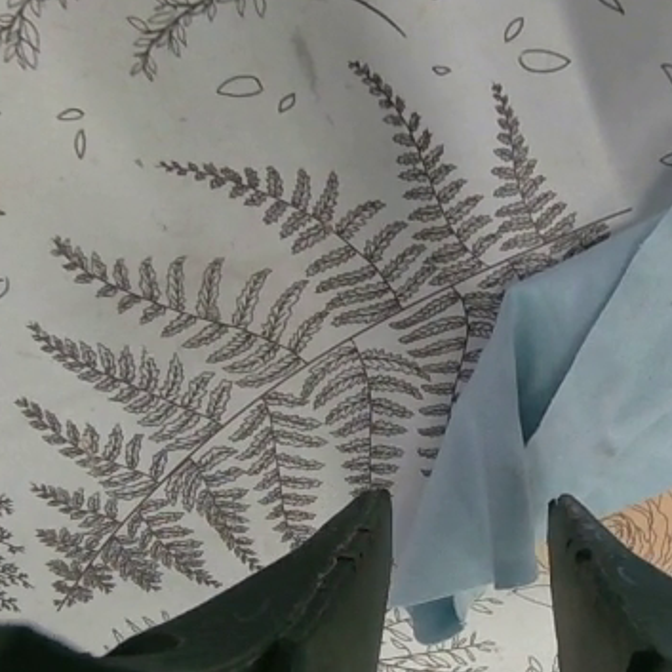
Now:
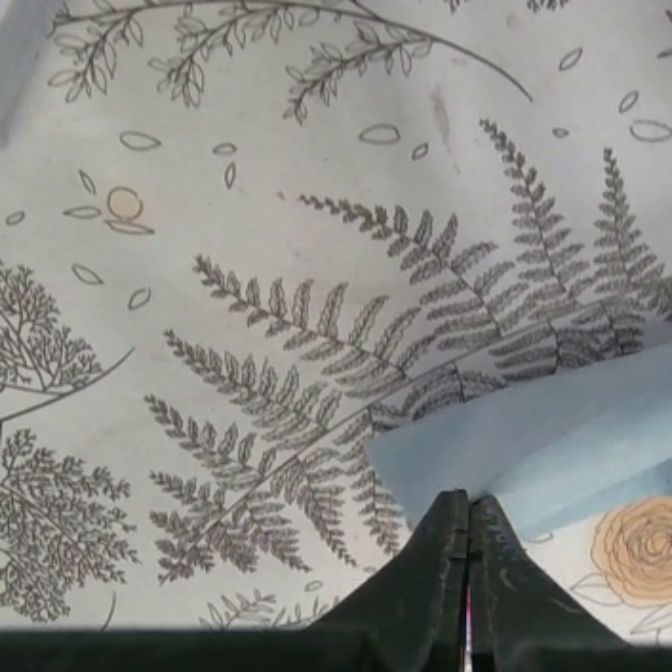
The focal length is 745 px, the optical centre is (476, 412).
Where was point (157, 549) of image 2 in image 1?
[49, 571]
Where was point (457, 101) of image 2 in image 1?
[322, 43]
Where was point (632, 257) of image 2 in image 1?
[539, 207]
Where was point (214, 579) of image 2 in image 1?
[115, 601]
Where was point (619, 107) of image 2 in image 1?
[504, 36]
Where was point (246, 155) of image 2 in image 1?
[95, 119]
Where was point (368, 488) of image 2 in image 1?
[273, 489]
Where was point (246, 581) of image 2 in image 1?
[151, 602]
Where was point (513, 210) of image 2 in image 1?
[398, 162]
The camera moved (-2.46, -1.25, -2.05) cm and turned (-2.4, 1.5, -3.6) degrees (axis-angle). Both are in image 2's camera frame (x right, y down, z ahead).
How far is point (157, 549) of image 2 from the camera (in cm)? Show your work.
Match in image 1: (49, 571)
Lens distortion: small
With the camera's turn undone = (49, 571) rotated by (2.4, -1.5, 3.6) degrees = (18, 513)
Disparity in x = 18 − 157 = -139 px
Pixels from centre = 18 − 476 = -458 px
Depth = (focal length × move right − pixels from centre × move ahead) ÷ disparity = (745 × (-2.46) − (-458) × (-2.05)) ÷ (-139) = (-1832.7 − 938.9) ÷ (-139) = -2771.6 ÷ (-139) = 19.9 cm
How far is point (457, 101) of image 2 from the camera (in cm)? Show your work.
Match in image 1: (322, 43)
Lens distortion: small
With the camera's turn undone = (322, 43) rotated by (2.4, -1.5, 3.6) degrees = (323, -9)
Disparity in x = 323 − 457 = -134 px
Pixels from centre = 323 − 476 = -153 px
Depth = (focal length × move right − pixels from centre × move ahead) ÷ disparity = (745 × (-2.46) − (-153) × (-2.05)) ÷ (-134) = (-1832.7 − 313.65) ÷ (-134) = -2146.35 ÷ (-134) = 16.0 cm
